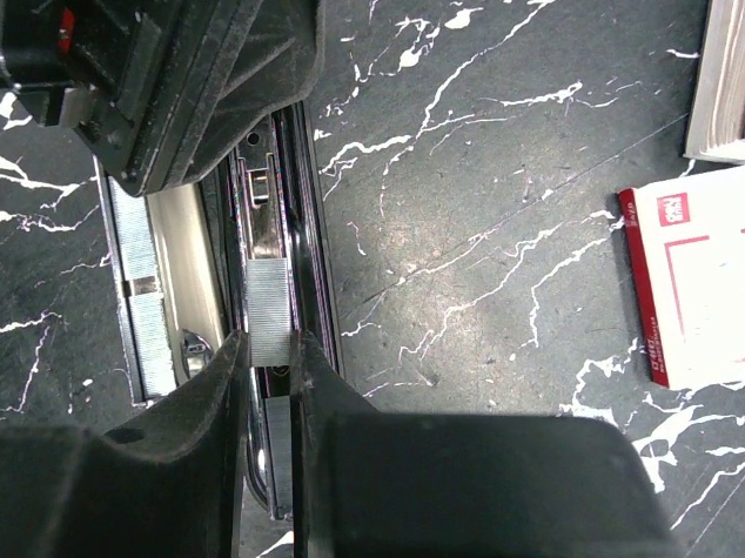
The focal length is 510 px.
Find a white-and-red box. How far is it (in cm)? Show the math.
Location: (700, 234)
Edges: (689, 177), (727, 382)
Size in the image = sqrt((727 - 689)^2 + (382 - 177)^2) = 208 px
Real size: about 6.8 cm
Distance = focal length * real size / size in the image = 510 * 6.8 / 208 = 16.7 cm
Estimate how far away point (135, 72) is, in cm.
8.9
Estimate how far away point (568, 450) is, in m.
0.033
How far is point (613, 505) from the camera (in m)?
0.031
